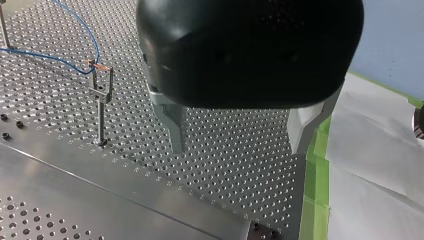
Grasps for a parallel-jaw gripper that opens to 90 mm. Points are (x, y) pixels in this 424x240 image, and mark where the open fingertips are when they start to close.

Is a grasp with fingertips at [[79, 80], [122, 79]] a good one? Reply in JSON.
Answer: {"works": true}

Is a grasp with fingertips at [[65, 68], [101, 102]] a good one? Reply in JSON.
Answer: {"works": false, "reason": "misses"}

